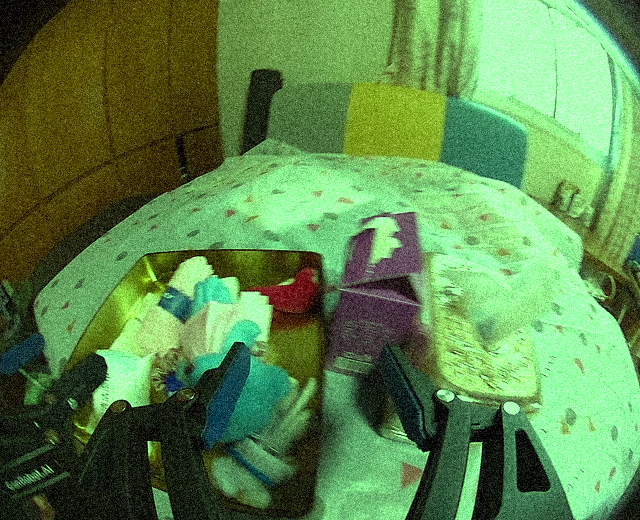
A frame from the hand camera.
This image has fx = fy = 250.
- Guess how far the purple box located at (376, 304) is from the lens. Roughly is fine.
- ~16 centimeters.
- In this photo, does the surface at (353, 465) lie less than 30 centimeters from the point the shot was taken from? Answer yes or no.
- Yes.
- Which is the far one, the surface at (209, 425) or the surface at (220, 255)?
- The surface at (220, 255).
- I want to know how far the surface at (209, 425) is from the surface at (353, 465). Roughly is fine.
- ~17 centimeters.
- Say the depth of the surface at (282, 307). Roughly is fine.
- ~26 centimeters.
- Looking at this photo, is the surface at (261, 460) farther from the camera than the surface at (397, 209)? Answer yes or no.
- No.
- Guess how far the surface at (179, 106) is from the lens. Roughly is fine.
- ~91 centimeters.
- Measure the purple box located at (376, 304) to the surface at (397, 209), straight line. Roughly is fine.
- ~48 centimeters.
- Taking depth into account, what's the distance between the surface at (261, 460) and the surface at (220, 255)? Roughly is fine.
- ~25 centimeters.
